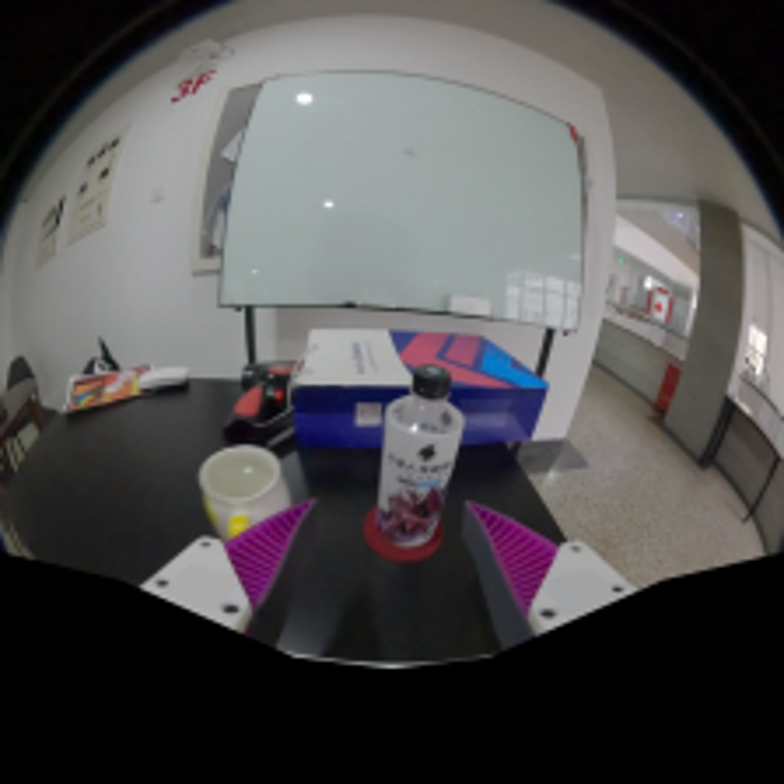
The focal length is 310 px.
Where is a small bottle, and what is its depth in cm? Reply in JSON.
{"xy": [421, 432], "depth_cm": 23.3}
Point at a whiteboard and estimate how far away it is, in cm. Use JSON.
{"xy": [400, 190], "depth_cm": 75.7}
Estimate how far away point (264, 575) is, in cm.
8.5
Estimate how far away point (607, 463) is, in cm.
174.3
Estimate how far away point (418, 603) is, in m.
0.237
